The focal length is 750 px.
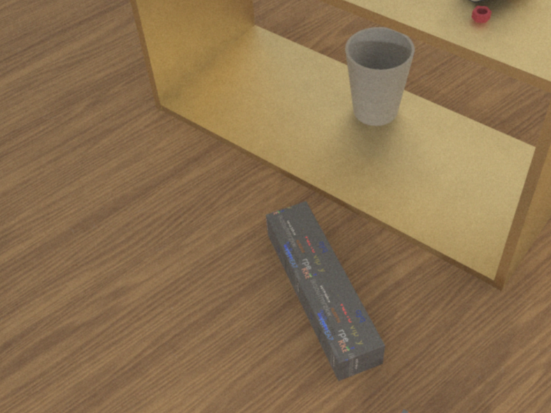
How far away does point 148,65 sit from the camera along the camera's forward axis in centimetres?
89.2

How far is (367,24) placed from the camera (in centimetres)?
103.2

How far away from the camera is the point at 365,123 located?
0.90m

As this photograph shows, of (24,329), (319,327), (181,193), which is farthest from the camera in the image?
(181,193)

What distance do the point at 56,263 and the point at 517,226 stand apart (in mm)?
475

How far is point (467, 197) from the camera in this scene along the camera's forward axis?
0.82 meters

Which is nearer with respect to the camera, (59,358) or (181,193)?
(59,358)

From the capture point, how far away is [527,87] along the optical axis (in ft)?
3.07

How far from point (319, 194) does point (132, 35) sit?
0.39 meters

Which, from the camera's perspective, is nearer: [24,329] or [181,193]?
[24,329]

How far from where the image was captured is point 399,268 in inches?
30.53

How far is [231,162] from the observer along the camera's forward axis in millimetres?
883

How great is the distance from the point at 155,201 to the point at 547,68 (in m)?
0.46

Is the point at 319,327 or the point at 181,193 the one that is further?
the point at 181,193

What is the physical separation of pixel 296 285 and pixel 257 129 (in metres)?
0.24

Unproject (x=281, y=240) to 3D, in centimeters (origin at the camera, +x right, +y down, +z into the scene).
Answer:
(0.6, 3.4, 75.9)

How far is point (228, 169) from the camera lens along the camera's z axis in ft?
2.87

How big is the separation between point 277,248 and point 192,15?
1.050 feet

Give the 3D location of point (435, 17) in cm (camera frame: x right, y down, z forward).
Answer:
(12.9, -15.2, 60.1)

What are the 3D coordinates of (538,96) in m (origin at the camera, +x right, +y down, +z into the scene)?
(0.327, -0.136, 0.924)

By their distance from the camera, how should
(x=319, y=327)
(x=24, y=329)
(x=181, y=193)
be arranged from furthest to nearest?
(x=181, y=193) > (x=24, y=329) > (x=319, y=327)

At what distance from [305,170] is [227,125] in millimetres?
122

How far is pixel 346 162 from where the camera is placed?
858 mm
